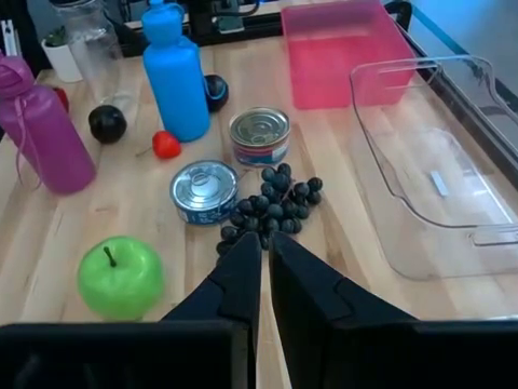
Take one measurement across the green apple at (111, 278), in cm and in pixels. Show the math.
True size ≈ 7.7 cm
Edge pixels: (78, 278), (162, 278)
Size in pixels = 162 − 78 = 84 px
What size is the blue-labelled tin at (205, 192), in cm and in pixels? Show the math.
True size ≈ 8.0 cm
Edge pixels: (171, 192), (236, 192)
Size in pixels = 236 − 171 = 65 px
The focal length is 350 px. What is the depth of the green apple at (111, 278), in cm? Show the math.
Depth = focal length × true size ÷ size in pixels = 350 × 7.7 ÷ 84 = 32.1 cm
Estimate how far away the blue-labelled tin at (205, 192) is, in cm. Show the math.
Depth = focal length × true size ÷ size in pixels = 350 × 8.0 ÷ 65 = 43.1 cm
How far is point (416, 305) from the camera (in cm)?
34.1
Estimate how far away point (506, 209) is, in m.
0.40
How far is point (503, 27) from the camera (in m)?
2.40
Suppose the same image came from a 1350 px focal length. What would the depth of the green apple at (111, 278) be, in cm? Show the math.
Depth = focal length × true size ÷ size in pixels = 1350 × 7.7 ÷ 84 = 123.8 cm
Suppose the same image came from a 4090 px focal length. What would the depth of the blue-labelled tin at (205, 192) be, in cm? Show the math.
Depth = focal length × true size ÷ size in pixels = 4090 × 8.0 ÷ 65 = 503.4 cm
